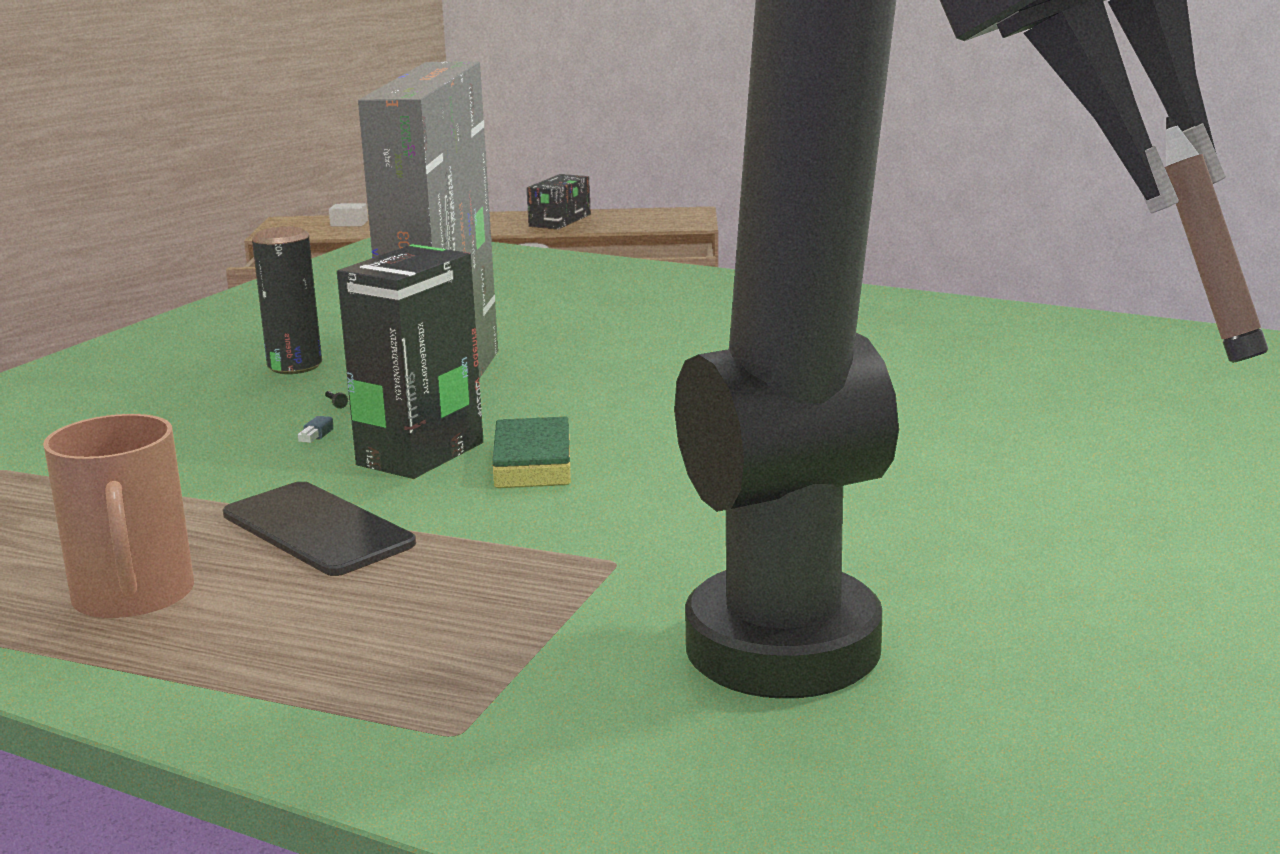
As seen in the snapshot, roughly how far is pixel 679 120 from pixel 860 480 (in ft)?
10.925

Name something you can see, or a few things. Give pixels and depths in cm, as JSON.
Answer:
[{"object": "mug", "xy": [120, 514], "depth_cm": 99.4}, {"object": "phone", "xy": [319, 528], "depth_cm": 115.5}]

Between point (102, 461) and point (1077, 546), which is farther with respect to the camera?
point (1077, 546)

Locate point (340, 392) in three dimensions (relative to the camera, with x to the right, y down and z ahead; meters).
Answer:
(-0.277, -0.032, 1.461)

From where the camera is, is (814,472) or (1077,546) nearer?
(814,472)

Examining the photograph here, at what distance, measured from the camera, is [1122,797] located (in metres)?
0.826

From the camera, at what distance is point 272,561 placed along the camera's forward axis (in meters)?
1.124

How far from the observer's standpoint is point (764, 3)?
0.791 meters

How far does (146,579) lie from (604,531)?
1.055 feet

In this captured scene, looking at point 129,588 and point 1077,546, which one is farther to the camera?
point 1077,546

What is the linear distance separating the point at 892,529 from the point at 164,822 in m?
1.604

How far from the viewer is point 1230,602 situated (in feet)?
3.364

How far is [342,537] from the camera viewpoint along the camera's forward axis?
1.139 metres

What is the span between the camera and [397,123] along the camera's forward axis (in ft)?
4.175

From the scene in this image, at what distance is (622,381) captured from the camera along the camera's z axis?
1.468 m

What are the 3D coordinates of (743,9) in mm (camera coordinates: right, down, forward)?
(255, -1028, 3885)

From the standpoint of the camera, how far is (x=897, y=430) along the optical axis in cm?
90.4

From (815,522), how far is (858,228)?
178mm
